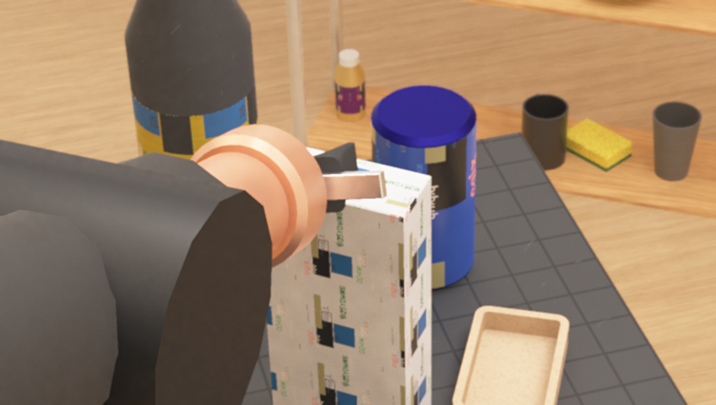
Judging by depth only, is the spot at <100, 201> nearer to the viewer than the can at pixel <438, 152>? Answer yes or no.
yes
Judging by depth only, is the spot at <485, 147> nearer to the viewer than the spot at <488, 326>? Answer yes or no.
no
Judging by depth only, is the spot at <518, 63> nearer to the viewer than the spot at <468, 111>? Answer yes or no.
no
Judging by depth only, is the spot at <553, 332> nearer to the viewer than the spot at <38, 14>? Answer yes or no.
yes
